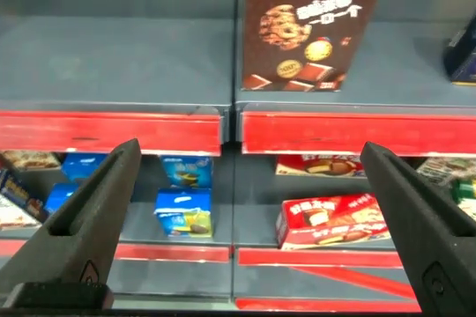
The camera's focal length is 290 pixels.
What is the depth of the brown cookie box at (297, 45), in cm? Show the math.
Real size ≈ 8.9 cm
Endpoints: (243, 45), (357, 45)
Size in the image = 357 - 243 = 114 px
Distance = focal length · real size / size in the image = 290 · 8.9 / 114 = 22.6 cm
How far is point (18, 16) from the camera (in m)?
0.347
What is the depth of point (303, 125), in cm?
26.4
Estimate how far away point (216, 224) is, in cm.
62.8
